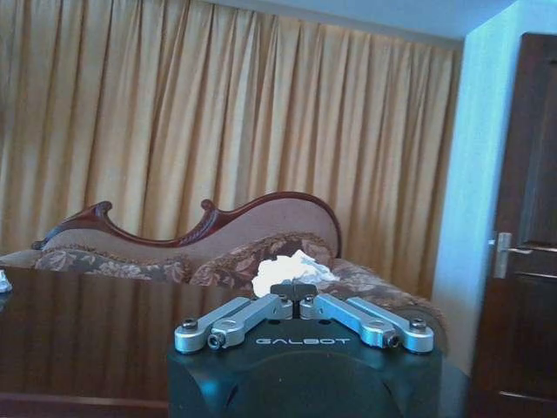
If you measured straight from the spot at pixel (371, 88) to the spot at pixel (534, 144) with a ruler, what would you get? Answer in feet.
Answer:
Roughly 4.0 feet
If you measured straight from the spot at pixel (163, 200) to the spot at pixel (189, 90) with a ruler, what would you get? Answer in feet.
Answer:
Roughly 2.7 feet
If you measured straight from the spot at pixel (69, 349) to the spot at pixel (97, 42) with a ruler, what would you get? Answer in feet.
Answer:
Roughly 8.2 feet
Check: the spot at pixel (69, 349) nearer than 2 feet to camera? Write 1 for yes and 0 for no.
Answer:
1
